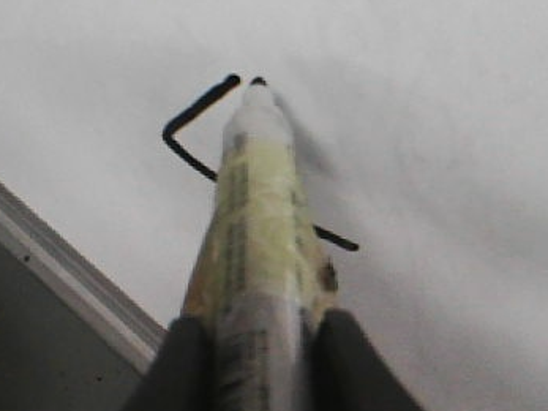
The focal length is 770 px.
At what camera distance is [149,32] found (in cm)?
21.6

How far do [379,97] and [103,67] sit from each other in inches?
3.57

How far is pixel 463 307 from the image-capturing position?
18.9 cm

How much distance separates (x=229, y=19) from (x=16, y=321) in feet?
3.385

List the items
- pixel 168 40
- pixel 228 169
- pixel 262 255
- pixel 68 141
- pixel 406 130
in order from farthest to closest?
pixel 68 141 > pixel 168 40 > pixel 406 130 > pixel 228 169 > pixel 262 255

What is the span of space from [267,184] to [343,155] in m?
0.060

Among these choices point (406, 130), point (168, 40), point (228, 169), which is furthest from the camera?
point (168, 40)

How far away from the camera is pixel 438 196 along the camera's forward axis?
184 millimetres

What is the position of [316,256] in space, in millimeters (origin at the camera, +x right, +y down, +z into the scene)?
(7, 9, 134)

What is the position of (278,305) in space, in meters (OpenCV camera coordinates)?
(0.001, 0.015, 0.113)

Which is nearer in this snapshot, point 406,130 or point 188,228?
point 406,130

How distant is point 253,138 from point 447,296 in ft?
0.234

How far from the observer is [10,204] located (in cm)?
27.4

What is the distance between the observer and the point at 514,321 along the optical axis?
0.183 metres

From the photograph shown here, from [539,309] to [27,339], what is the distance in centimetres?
105.2

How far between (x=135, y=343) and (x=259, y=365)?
162 millimetres

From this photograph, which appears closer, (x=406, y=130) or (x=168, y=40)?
(x=406, y=130)

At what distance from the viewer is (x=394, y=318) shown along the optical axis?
20.2cm

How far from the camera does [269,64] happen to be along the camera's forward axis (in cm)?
19.8

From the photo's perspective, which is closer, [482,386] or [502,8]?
[502,8]

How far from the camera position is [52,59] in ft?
0.790

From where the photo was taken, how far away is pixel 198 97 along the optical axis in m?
0.214

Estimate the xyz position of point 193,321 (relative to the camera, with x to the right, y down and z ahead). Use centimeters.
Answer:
(-1.2, 1.7, 11.2)
